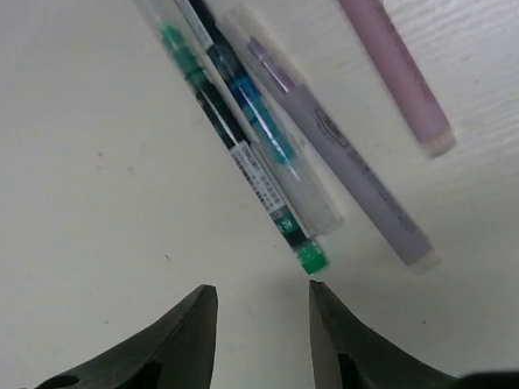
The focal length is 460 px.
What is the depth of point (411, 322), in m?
0.18
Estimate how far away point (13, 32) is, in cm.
22.1
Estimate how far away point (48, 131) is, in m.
0.23
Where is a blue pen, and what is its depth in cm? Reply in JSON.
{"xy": [306, 195], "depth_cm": 18.1}
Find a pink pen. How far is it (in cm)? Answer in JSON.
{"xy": [386, 49], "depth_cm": 15.0}
